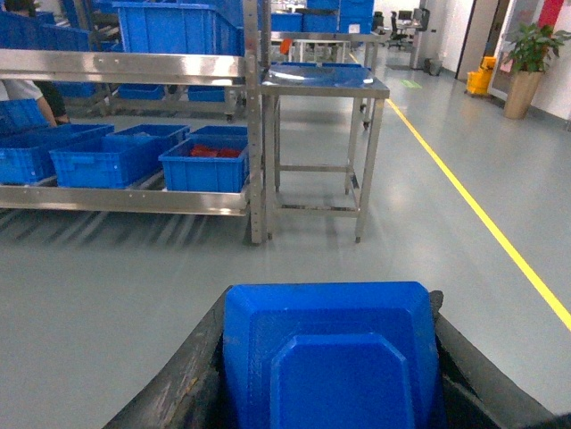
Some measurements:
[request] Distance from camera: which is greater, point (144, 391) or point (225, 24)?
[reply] point (225, 24)
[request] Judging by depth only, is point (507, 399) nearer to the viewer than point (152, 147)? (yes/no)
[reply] yes
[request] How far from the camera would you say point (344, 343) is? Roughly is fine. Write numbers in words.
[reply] seven centimetres
